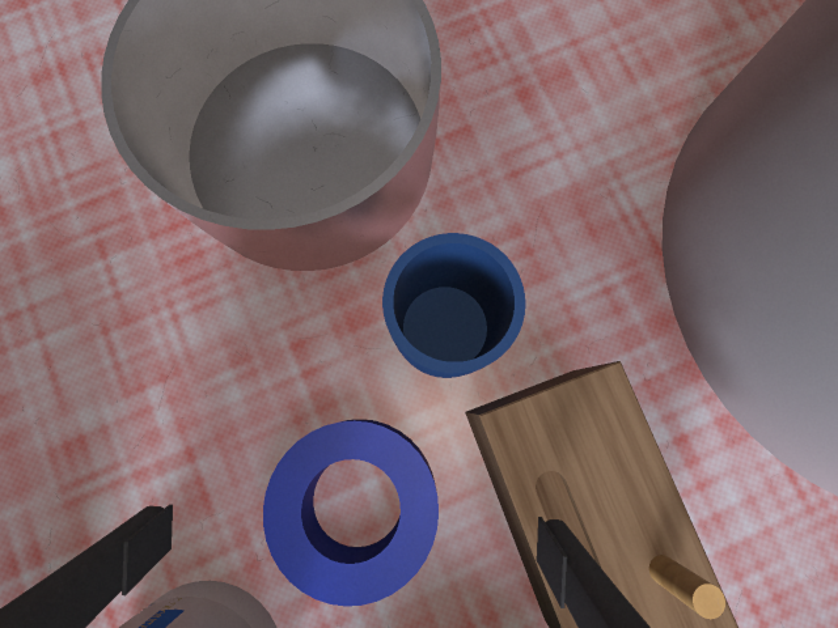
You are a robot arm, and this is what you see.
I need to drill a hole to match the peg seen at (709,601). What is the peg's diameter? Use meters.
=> About 0.007 metres
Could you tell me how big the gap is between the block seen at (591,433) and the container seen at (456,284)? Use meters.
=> About 0.012 metres
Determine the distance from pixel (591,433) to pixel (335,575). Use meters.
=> About 0.091 metres
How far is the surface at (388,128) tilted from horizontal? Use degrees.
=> About 0 deg
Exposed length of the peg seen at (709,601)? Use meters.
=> About 0.022 metres
